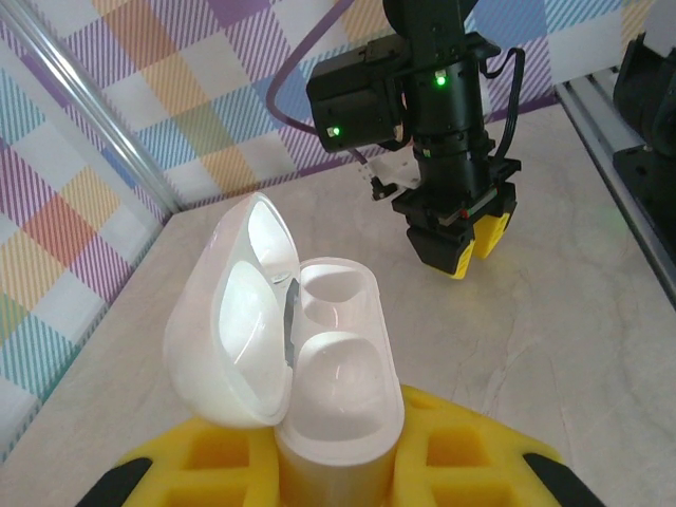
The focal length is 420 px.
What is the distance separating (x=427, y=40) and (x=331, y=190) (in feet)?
1.30

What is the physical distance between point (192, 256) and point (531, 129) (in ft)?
1.77

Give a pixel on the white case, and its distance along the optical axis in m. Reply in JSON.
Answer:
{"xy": [338, 370], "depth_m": 0.075}

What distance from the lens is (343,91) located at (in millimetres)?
307

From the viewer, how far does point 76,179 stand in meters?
0.70

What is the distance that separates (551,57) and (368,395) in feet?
2.21

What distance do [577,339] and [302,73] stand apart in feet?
1.80

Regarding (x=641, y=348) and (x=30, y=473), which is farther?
(x=30, y=473)

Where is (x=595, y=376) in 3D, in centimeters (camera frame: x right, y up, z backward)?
(19.1, -8.8, -29.8)

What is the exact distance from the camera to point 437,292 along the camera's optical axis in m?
0.42

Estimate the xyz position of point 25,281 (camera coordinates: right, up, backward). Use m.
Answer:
(-0.441, -0.038, -0.591)

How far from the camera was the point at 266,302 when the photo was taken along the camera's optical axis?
0.08 m

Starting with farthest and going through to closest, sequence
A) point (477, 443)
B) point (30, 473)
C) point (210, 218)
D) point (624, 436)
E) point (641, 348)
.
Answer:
point (210, 218) → point (30, 473) → point (641, 348) → point (624, 436) → point (477, 443)

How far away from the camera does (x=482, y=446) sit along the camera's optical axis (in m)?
0.06

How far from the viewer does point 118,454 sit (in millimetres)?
430

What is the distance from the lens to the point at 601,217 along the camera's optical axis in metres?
0.40

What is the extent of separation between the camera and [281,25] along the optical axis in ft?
2.03

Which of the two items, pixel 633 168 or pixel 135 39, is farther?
pixel 135 39
